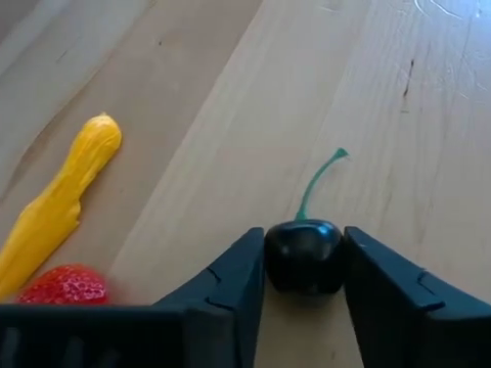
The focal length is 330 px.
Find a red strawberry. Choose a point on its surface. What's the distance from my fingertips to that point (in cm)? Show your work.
Where the fingertips would meet: pixel (297, 245), depth ≈ 11.0 cm
Red strawberry: pixel (62, 286), depth ≈ 8.8 cm
Ahead = object depth - fingertip depth = 8.8 - 11.0 = -2.2 cm
Right of the fingertips ≈ -6.5 cm
Down from the fingertips ≈ 0.8 cm
Total distance = √(ahead² + right² + down²) = √((-2.2)² + (-6.5)² + 0.8²) = 6.9 cm
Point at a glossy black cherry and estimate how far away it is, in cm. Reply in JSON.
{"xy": [302, 255], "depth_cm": 9.3}
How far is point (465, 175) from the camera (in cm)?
12.0
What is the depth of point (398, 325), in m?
0.06
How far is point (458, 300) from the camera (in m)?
0.06
